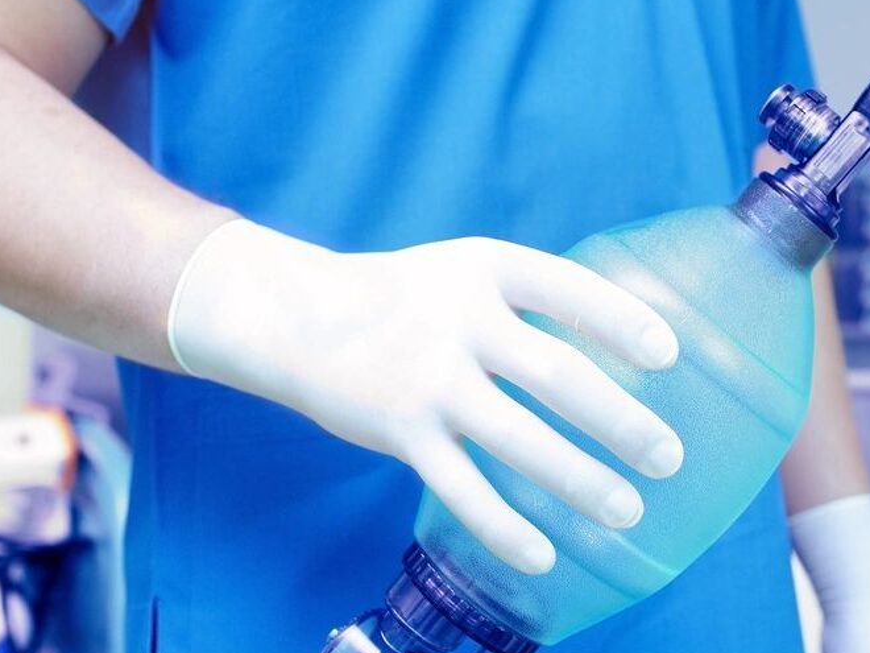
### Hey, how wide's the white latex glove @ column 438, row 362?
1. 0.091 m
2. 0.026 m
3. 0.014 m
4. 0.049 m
1

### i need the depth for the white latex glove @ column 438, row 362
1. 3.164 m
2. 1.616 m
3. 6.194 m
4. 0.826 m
4

